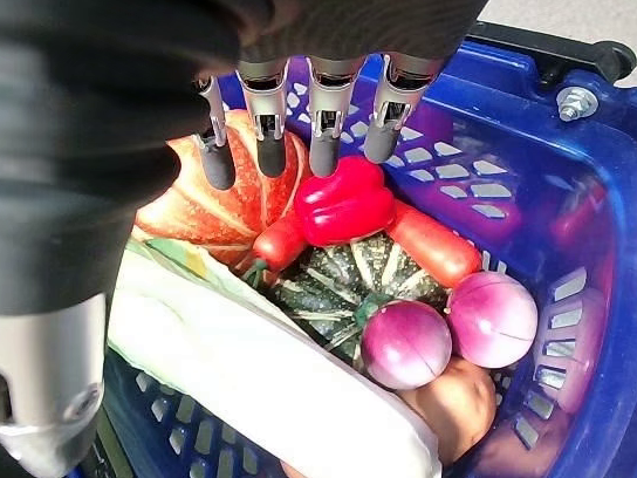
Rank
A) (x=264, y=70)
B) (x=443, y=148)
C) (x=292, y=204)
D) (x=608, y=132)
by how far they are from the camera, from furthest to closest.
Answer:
(x=292, y=204), (x=443, y=148), (x=608, y=132), (x=264, y=70)

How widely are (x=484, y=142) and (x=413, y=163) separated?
87 mm

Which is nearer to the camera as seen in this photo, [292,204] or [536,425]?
[536,425]

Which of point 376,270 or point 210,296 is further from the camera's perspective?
point 376,270

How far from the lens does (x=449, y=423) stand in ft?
0.836

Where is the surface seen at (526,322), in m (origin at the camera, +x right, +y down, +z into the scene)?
(0.141, 0.058, 0.260)

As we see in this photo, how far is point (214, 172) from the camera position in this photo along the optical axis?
0.156m

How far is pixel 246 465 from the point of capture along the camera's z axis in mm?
264

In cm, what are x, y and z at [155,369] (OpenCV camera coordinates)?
(-11.4, 9.1, 24.6)

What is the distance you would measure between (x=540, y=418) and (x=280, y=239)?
23.4 centimetres

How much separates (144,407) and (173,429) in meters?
0.028

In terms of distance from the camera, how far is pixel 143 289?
0.827 feet

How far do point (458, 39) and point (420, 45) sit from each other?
0.033 ft

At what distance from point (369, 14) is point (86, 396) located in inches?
3.58

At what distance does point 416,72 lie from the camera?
11.5 centimetres

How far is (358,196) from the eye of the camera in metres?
0.325

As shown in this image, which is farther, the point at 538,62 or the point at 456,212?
the point at 456,212

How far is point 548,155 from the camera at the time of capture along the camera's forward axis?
7.29 inches

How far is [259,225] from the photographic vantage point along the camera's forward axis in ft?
1.191

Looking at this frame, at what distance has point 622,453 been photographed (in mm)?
120

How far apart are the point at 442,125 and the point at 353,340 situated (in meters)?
0.202

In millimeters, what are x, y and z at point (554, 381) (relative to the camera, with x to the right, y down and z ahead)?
(120, 73, 194)

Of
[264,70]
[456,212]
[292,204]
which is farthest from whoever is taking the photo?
[292,204]
